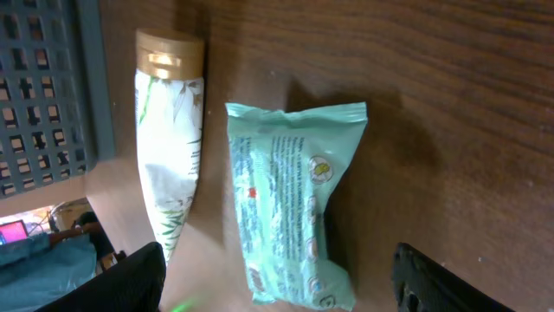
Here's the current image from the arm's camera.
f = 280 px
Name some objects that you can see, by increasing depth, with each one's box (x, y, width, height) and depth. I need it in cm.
- green plastic packet: [226, 103, 141, 207], 13.1 cm
- white tube: [135, 29, 68, 234], 20.3 cm
- gray plastic basket: [0, 0, 109, 198], 39.5 cm

